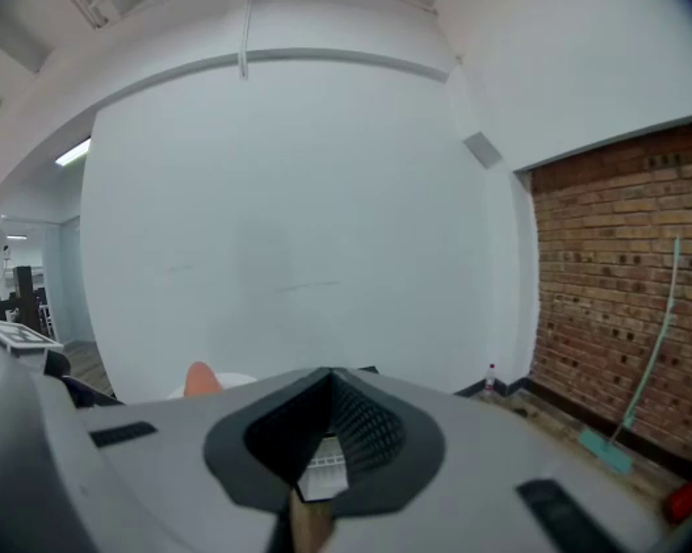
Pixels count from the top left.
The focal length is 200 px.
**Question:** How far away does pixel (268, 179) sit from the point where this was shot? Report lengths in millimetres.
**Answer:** about 746 mm

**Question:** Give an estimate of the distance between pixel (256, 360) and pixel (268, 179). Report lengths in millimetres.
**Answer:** about 796 mm

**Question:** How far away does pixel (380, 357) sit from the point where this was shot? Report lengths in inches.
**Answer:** about 36.6 in

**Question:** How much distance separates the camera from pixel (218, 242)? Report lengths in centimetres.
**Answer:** about 72.7 cm

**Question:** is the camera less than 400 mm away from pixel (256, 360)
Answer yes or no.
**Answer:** no

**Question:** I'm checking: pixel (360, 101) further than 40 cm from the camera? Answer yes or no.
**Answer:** yes

